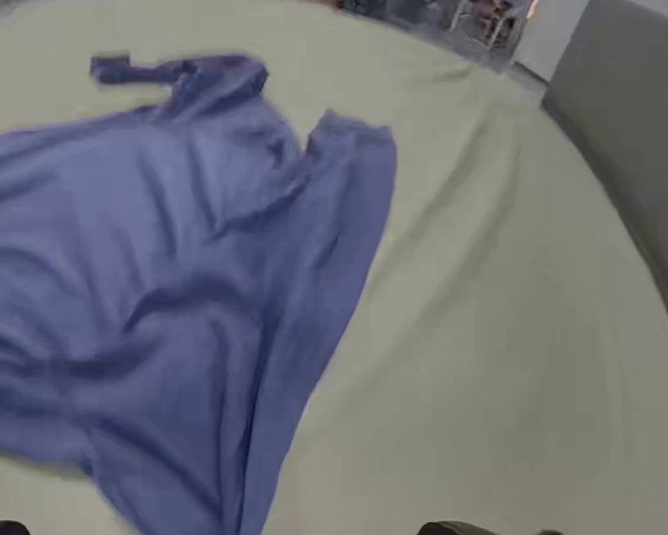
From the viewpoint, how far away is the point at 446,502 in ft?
0.636

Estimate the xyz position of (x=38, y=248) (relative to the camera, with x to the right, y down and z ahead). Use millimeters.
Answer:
(-209, -25, 209)

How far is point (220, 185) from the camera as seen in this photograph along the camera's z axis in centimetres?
29.6

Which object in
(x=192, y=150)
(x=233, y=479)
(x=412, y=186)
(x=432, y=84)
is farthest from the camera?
(x=432, y=84)

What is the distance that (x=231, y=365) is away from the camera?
0.203 metres

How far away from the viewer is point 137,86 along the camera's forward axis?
40.1cm

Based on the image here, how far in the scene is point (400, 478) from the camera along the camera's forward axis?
0.194 meters

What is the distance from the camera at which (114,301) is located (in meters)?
0.207

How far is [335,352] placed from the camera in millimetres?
232

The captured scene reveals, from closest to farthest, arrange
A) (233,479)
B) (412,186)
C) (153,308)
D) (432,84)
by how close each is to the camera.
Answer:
(233,479)
(153,308)
(412,186)
(432,84)

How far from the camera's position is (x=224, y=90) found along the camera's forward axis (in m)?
0.380

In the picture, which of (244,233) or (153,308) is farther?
(244,233)

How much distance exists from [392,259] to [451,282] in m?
0.056

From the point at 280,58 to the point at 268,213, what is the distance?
16.48 inches

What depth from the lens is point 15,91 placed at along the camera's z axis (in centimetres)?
35.8

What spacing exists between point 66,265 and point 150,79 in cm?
33.1

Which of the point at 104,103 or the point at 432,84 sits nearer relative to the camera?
the point at 104,103

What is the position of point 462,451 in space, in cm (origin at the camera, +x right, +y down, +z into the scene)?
(9.1, 11.2, 21.7)

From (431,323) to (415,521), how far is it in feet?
0.455

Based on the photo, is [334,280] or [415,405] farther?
[334,280]

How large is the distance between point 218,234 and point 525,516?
0.301m

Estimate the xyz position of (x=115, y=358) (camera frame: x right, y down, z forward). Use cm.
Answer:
(-12.6, 5.0, 18.3)

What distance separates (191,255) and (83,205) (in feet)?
0.346
